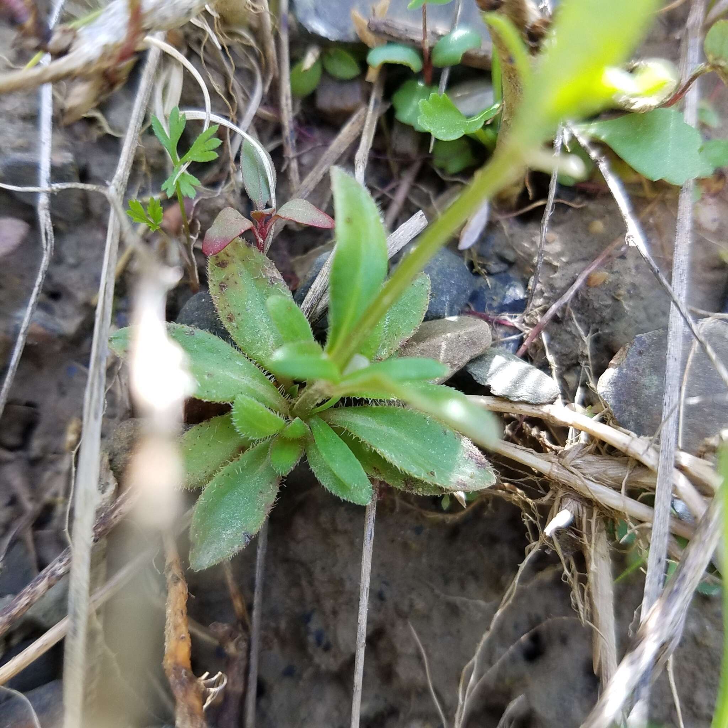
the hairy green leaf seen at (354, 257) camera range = 10.0 centimetres
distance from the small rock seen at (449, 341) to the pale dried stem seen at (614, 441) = 3.2 centimetres
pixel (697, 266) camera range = 14.6 centimetres
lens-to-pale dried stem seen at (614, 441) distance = 12.2 centimetres
